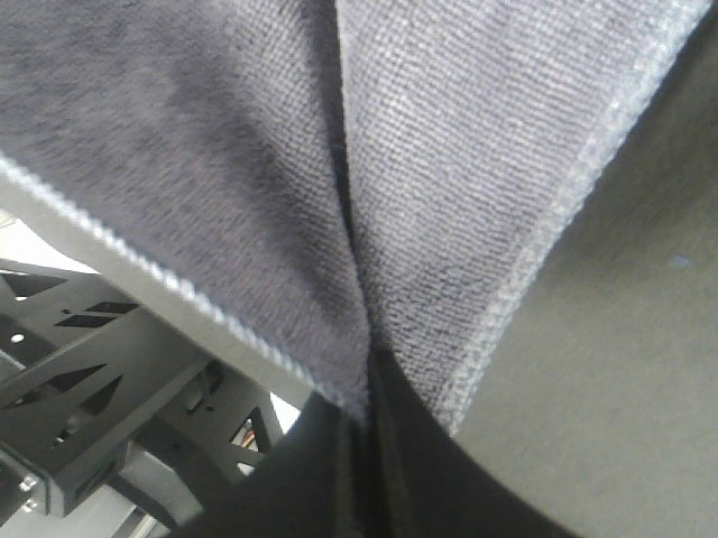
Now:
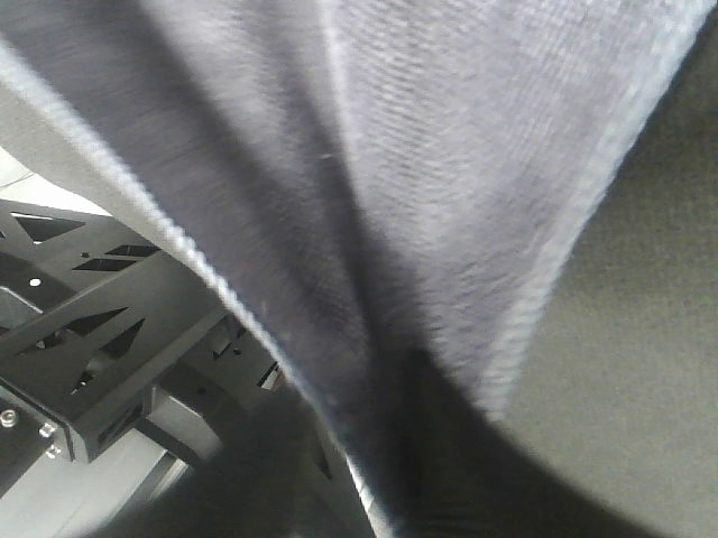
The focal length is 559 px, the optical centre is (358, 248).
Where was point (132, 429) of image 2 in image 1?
[104, 485]
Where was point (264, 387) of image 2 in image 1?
[234, 443]
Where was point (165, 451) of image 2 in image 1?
[135, 506]
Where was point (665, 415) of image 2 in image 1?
[588, 466]
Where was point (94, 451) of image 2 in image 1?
[70, 505]
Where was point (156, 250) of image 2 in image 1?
[135, 306]
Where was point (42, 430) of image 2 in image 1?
[22, 484]
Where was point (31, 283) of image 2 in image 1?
[14, 338]
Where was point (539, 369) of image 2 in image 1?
[487, 426]
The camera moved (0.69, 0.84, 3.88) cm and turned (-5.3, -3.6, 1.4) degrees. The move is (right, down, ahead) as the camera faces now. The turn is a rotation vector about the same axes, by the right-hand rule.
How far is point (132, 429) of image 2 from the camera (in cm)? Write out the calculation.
In image 1: (104, 485)
Lens distortion: small
With the camera's turn undone = (104, 485) rotated by (5.3, 3.6, -1.4) degrees = (158, 426)
Disparity in x = 158 - 132 = 26 px
Pixels from centre = 158 - 358 = -200 px
Depth = (focal length * move right - pixels from centre * move ahead) / disparity = (559 * 0.69 - (-200) * 3.88) / 26 = (385.71 - (-776)) / 26 = 1161.71 / 26 = 44.7 cm
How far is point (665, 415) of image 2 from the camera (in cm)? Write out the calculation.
In image 1: (588, 466)
Lens distortion: small
With the camera's turn undone = (588, 466) rotated by (5.3, 3.6, -1.4) degrees = (627, 408)
Disparity in x = 627 - 665 = -38 px
Pixels from centre = 627 - 358 = 269 px
Depth = (focal length * move right - pixels from centre * move ahead) / disparity = (559 * 0.69 - 269 * 3.88) / (-38) = (385.71 - 1043.72) / (-38) = -658.01 / (-38) = 17.3 cm
